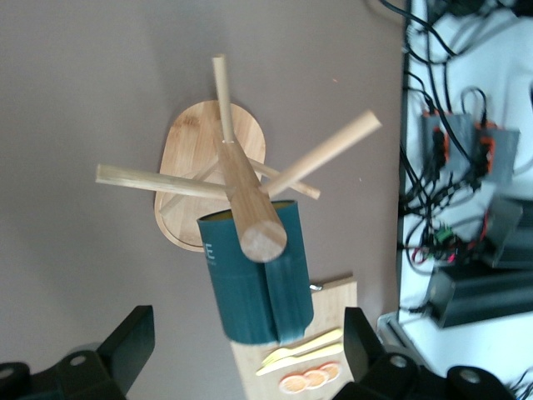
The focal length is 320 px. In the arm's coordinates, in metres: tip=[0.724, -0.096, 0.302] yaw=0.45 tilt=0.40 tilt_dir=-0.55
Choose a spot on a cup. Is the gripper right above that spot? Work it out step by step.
Cup: pixel (242, 292)
Spot straight below the gripper: (233, 259)
Gap right in the picture ≈ 0.005 m
Gap up in the picture ≈ -0.022 m
Picture right, in the arm's axes = (cos(yaw), sin(yaw)) = (cos(0.45), sin(0.45)) = (0.900, 0.435)
Picture up, in the arm's axes = (-sin(yaw), cos(yaw)) = (-0.435, 0.900)
Move = gap right × picture right + gap up × picture up = 0.005 × (0.900, 0.435) + (-0.022) × (-0.435, 0.900) = (0.014, -0.018) m
Target = tip + move = (0.724, -0.096) + (0.014, -0.018) = (0.738, -0.114) m
Distance to move = √(0.014² + (-0.018)²) = 0.023 m
Lined up (within 0.02 m)? 0.023 ≥ 0.02, so no
